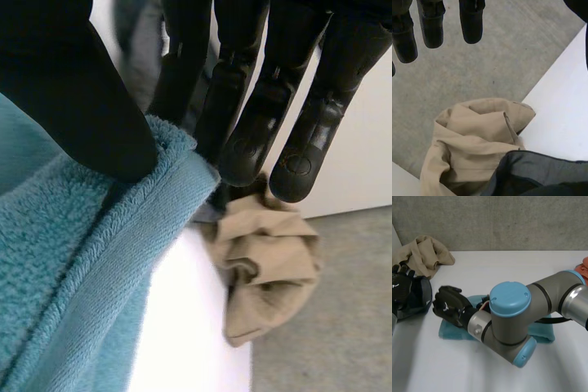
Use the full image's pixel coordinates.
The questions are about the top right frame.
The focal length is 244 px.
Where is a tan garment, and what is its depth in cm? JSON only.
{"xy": [467, 150], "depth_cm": 42.4}
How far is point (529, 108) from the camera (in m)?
0.561
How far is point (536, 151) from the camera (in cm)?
42.1
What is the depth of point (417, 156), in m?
0.710
